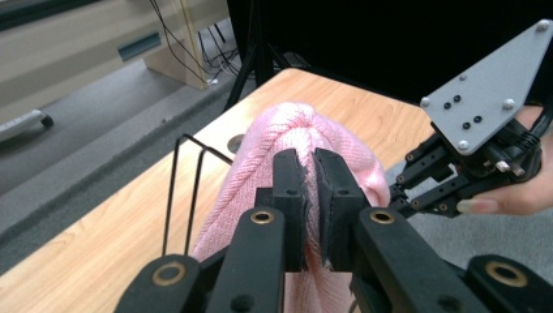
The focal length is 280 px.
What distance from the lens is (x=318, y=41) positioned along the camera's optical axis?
56.69 inches

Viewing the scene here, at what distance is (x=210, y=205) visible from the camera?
38.1 cm

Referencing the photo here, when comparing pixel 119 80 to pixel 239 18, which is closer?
pixel 239 18

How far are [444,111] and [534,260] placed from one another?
0.234 meters

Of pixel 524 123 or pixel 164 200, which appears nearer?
pixel 524 123

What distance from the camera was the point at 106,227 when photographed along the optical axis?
366mm

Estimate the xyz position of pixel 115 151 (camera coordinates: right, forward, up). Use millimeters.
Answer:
(-766, 1335, 23)

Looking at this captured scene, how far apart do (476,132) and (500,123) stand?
13mm

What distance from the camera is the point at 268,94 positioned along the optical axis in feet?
1.849

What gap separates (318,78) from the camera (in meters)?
0.594

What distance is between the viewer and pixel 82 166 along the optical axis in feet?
4.209

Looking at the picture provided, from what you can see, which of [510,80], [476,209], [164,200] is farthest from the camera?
[164,200]

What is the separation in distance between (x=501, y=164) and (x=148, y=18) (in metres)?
1.459

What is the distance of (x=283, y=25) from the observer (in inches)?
59.96

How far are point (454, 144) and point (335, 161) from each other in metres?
0.134

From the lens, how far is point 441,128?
195mm

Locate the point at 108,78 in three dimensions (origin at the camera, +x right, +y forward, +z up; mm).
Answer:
(-1094, 1829, 506)
